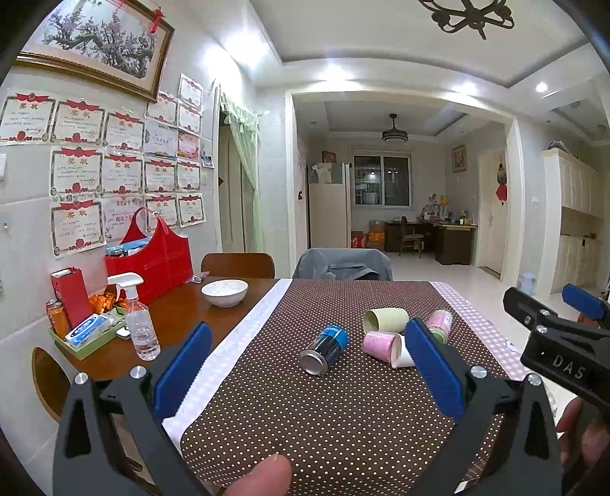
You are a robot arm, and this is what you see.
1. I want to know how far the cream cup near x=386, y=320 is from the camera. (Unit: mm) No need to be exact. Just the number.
530
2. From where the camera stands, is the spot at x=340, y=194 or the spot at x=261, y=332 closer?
spot at x=261, y=332
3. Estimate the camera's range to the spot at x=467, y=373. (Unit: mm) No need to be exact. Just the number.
66
